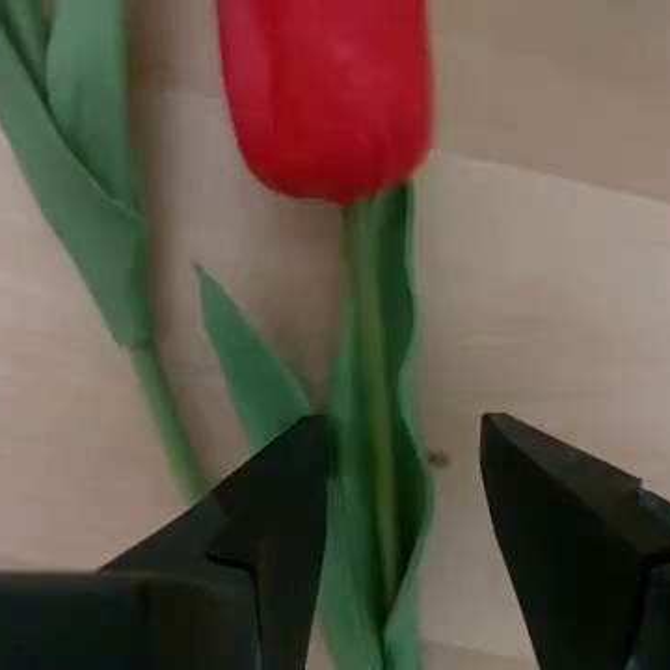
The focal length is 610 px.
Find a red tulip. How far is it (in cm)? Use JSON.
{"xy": [324, 56], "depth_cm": 8.0}
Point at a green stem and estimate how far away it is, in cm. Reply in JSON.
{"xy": [361, 216], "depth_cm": 10.3}
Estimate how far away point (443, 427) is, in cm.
11.5
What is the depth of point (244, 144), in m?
0.086
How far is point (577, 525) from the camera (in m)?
0.070
